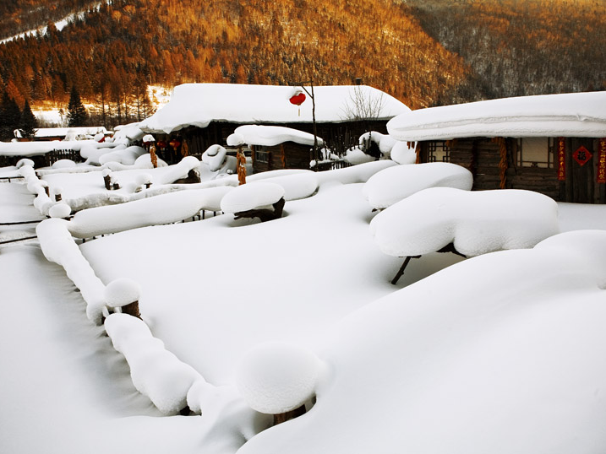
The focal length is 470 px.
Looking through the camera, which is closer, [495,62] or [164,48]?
[495,62]

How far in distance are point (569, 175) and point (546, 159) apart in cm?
76

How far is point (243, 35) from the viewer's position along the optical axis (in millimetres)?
73686

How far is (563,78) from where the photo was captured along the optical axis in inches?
1940

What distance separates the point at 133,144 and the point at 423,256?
3207cm

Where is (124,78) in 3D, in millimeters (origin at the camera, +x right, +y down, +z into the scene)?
(-26020, -21666, 69881)

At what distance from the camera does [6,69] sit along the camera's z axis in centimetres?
6749

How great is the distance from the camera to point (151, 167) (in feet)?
92.2

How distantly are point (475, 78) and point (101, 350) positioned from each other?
61448 mm

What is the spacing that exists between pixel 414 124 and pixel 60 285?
34.6 ft

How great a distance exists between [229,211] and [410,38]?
59.1 meters

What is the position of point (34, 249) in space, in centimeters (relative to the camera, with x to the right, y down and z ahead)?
(-697, 58, 1245)

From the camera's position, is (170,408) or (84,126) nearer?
(170,408)

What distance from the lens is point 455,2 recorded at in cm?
6430

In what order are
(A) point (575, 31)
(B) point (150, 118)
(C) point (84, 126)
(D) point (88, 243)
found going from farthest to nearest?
(C) point (84, 126) > (A) point (575, 31) > (B) point (150, 118) > (D) point (88, 243)

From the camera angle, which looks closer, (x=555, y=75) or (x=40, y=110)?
(x=555, y=75)

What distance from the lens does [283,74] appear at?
60.4m

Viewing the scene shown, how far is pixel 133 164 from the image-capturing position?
2961 centimetres

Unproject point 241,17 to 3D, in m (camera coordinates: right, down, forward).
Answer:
(-9.99, -34.10, 77.33)

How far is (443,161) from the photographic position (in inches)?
612

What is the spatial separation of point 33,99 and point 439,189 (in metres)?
72.6

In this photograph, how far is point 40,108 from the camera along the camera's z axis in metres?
66.9

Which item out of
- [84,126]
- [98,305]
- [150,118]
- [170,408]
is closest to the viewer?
[170,408]
